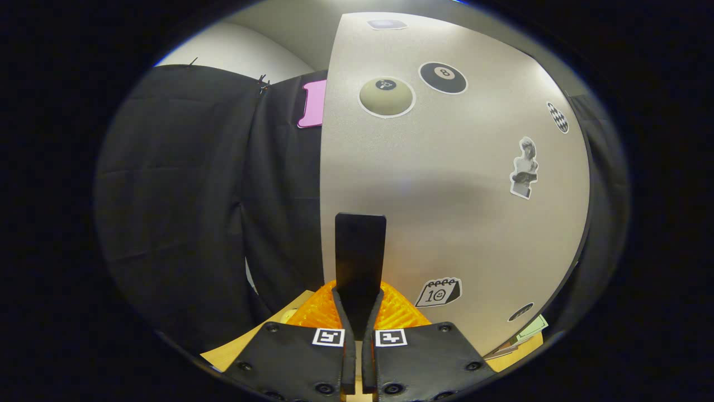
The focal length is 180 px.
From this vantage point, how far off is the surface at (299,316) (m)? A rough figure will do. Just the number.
0.08
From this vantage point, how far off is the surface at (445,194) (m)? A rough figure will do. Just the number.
0.14
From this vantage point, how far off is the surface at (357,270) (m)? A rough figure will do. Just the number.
0.11
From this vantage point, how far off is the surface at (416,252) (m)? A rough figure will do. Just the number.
0.15
